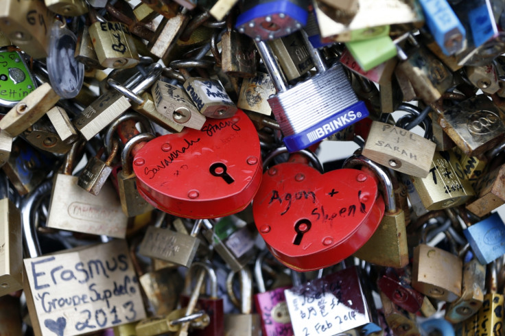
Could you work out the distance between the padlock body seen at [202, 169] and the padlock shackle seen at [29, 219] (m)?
0.119 m
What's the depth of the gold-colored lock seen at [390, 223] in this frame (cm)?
49.4 cm
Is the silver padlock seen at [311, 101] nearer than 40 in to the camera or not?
yes
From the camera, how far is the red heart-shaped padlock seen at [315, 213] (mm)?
479 mm
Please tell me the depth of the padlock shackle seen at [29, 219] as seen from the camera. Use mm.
532 mm
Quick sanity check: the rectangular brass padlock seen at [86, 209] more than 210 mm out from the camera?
yes
